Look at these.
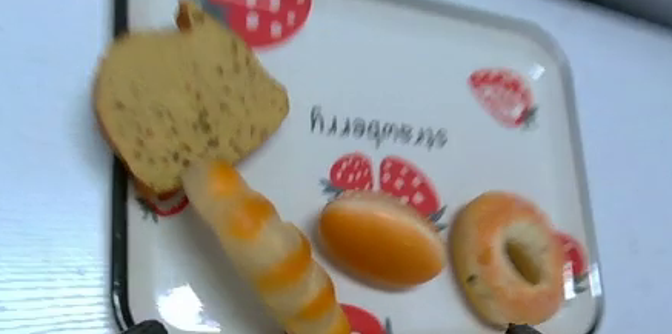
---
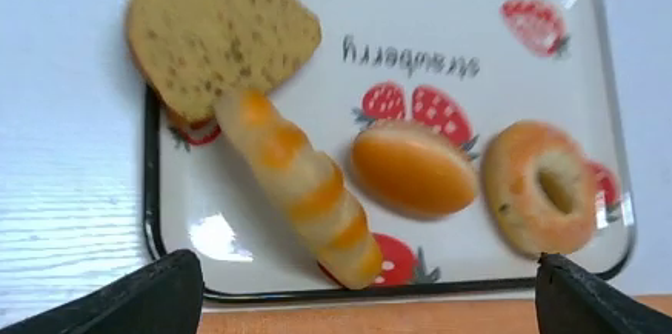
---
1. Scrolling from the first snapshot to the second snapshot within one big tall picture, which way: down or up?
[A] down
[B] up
A
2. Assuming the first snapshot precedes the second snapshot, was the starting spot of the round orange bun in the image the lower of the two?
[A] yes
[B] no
A
